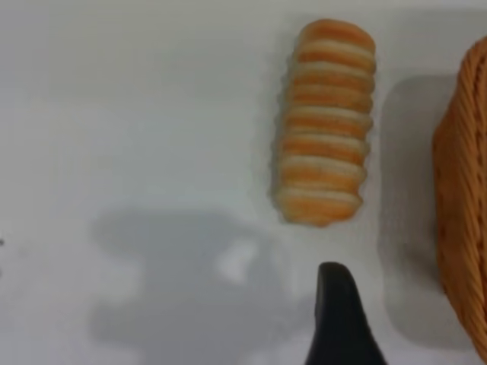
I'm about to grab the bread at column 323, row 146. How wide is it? Just about 2.4 inches.
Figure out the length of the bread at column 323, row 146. Looks like 5.7 inches.
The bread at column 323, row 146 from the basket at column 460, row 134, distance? Roughly 3.3 inches.
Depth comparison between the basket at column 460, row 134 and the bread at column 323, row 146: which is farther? The bread is more distant.
